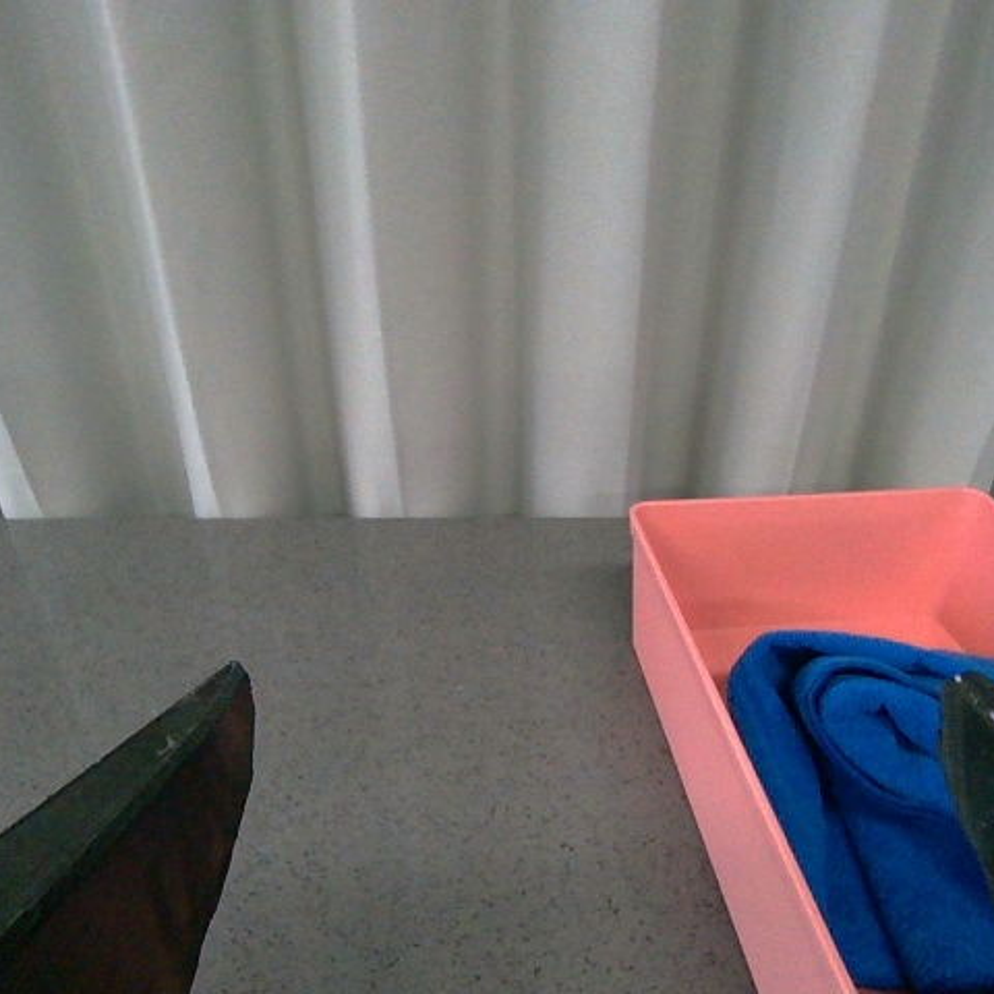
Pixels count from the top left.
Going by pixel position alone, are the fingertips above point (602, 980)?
Yes.
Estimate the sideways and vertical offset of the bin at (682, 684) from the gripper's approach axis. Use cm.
You'd move 7.9cm right and 22.7cm down.
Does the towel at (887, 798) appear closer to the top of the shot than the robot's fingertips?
No.
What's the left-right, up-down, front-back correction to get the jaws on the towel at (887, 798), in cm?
Shift 16.7cm right, 24.2cm down and 19.0cm forward.
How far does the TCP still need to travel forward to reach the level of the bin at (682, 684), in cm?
It's 25.1cm.
